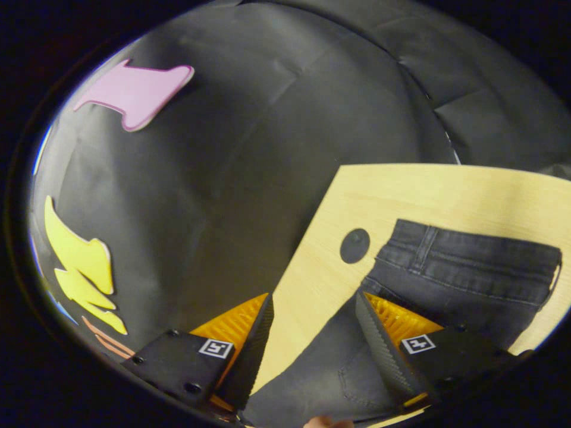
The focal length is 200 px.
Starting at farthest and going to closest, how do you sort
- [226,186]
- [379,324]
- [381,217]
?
[226,186] > [381,217] > [379,324]

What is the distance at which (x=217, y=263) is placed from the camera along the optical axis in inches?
12.78

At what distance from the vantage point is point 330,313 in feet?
0.762

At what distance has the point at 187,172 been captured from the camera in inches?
10.64

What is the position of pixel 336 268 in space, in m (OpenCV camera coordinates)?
(0.076, 0.095, 0.271)

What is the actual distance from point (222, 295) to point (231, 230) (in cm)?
15.7

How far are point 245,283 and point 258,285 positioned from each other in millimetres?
31

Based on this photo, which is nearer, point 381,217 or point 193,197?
point 381,217

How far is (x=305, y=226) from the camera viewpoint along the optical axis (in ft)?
1.304

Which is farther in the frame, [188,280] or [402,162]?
[402,162]

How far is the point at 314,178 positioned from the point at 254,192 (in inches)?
5.04

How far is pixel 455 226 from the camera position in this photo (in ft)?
0.437

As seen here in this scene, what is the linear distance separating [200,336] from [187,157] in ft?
0.928

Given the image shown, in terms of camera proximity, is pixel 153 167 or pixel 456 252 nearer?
pixel 456 252

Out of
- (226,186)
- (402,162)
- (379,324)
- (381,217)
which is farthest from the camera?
(402,162)

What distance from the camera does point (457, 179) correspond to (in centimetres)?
14.7

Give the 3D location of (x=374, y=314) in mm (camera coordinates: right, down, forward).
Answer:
(55, 73, 95)

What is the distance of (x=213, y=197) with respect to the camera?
0.299 m

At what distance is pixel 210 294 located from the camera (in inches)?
12.93

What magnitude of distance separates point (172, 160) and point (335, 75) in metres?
0.362

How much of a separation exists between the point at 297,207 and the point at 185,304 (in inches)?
12.89

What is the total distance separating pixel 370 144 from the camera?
0.357 meters

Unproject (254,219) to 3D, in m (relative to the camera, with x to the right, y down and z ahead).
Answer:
(-0.056, 0.010, 0.343)
